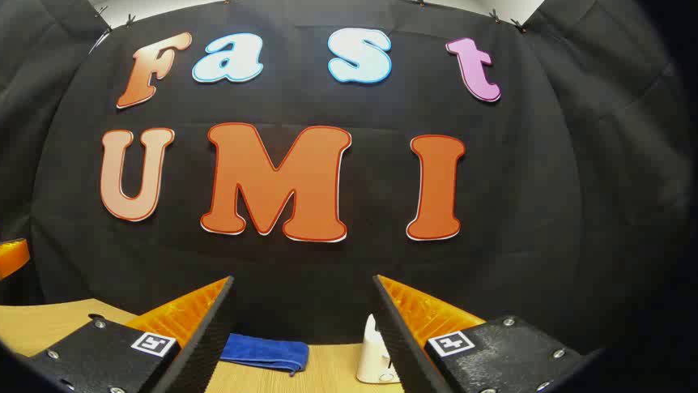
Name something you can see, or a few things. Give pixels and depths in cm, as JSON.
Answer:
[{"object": "cloth", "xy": [265, 352], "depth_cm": 45.1}, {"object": "toaster", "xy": [374, 355], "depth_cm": 38.0}]

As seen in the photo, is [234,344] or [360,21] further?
[360,21]

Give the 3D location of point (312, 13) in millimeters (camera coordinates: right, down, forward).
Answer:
(-88, -648, 617)

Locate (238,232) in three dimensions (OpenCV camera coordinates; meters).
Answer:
(-0.234, 0.095, 0.518)

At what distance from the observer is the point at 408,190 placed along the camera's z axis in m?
0.569

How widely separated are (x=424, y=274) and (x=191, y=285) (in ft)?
1.798

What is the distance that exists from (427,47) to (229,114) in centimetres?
61.5

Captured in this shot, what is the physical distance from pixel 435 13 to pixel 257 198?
36.17 inches

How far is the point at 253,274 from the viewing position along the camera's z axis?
1.712ft

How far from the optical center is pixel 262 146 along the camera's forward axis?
53.6 cm

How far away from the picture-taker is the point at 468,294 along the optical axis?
1.891ft

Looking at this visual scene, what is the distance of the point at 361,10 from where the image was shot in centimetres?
63.6

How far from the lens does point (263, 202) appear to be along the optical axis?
0.525 metres

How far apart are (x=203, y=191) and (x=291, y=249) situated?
25.0 centimetres

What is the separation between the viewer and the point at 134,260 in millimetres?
494

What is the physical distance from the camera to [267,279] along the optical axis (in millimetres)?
525
